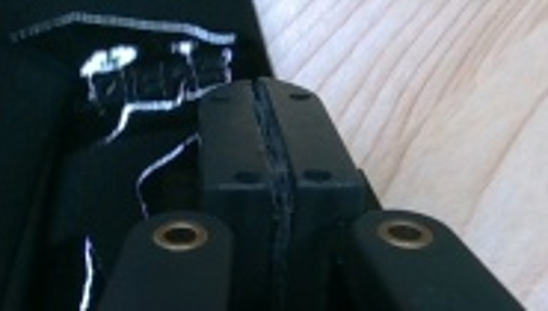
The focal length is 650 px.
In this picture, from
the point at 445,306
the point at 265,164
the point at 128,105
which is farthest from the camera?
the point at 128,105

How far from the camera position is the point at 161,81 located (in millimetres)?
115

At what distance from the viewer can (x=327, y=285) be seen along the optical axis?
8.6cm

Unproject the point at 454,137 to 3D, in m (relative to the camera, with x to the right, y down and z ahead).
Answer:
(0.035, -0.004, 0.130)

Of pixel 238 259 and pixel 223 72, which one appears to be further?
pixel 223 72

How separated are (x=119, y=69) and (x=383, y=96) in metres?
0.053

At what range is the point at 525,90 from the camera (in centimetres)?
13.4

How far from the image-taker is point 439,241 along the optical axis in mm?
78

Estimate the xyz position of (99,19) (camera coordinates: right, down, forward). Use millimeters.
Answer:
(-32, -25, 115)

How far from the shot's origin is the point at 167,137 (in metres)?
0.110

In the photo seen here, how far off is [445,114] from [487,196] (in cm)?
1.8

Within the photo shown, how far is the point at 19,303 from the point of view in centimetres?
9.7

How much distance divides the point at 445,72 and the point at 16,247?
0.089 metres

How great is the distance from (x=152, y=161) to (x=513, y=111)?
2.86 inches

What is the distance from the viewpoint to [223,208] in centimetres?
8.3

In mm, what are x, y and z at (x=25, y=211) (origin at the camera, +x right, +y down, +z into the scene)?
(-41, 9, 103)

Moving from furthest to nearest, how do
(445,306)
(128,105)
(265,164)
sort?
(128,105)
(265,164)
(445,306)

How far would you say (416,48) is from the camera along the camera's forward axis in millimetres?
136

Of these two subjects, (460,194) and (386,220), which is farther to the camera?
(460,194)

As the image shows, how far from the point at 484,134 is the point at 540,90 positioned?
0.015m

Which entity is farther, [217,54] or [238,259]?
[217,54]

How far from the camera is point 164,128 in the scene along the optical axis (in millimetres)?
111
